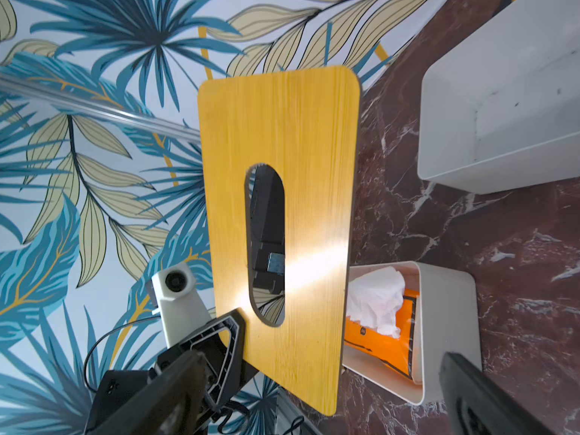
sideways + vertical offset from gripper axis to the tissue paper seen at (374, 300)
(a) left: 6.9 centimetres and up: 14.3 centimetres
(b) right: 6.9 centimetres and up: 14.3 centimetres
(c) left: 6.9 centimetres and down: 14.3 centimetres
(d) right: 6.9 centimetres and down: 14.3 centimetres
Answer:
(d) right: 6.9 centimetres and down: 14.3 centimetres
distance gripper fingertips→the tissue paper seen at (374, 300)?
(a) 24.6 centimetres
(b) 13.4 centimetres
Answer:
(a) 24.6 centimetres
